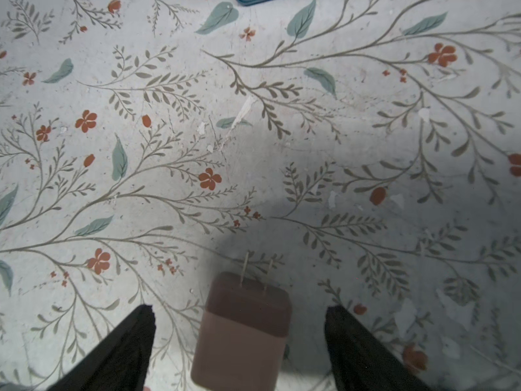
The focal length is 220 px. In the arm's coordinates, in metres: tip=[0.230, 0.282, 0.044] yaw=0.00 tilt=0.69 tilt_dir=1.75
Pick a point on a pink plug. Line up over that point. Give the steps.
Pink plug: pixel (243, 335)
Spot straight below the gripper: (248, 311)
Offset right in the picture ≈ -0.002 m
Offset up in the picture ≈ -0.010 m
Picture right, in the arm's axes = (cos(yaw), sin(yaw)) = (cos(0.00), sin(0.00)) = (1.000, 0.000)
Picture up, in the arm's axes = (-sin(yaw), cos(yaw)) = (0.000, 1.000)
Move = offset right * picture right + offset up * picture up = -0.002 * (1.000, 0.000) + (-0.010) * (0.000, 1.000) = (-0.002, -0.010) m
Target = tip + move = (0.230, 0.282) + (-0.002, -0.010) = (0.228, 0.272) m
Distance to move = sqrt((-0.002)^2 + (-0.010)^2) = 0.010 m
Already lined up (within 0.02 m)? 0.010 < 0.02, so yes
